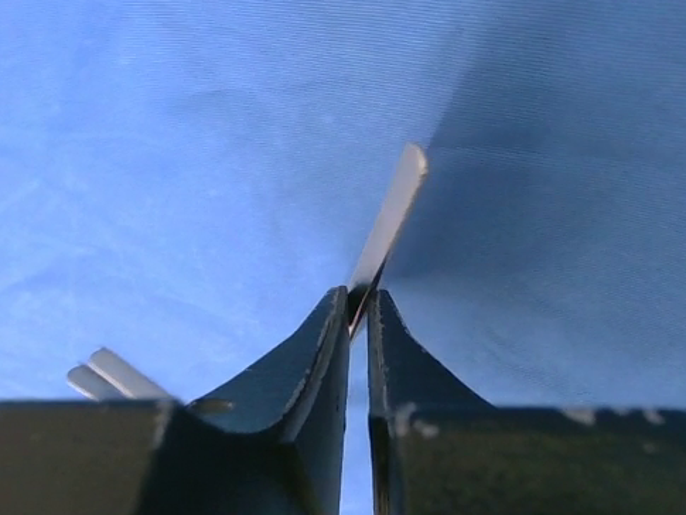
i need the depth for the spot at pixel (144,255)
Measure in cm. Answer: 20.1 cm
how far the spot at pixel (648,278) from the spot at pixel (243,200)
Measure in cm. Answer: 11.1 cm
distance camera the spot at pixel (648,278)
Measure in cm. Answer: 12.6 cm
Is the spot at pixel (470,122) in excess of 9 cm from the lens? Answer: Yep
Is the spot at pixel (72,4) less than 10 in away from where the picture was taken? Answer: Yep
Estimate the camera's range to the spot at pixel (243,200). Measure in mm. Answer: 167 mm
